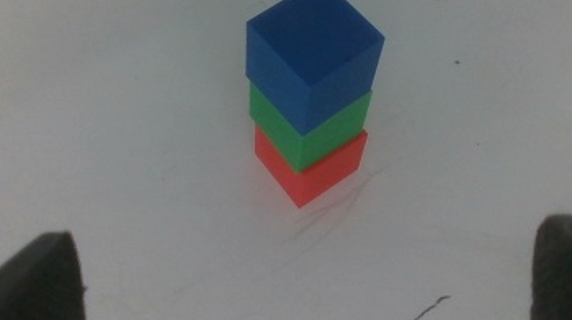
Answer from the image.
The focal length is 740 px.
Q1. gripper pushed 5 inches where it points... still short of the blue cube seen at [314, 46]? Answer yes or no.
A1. yes

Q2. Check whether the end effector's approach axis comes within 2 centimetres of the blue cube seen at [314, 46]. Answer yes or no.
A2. no

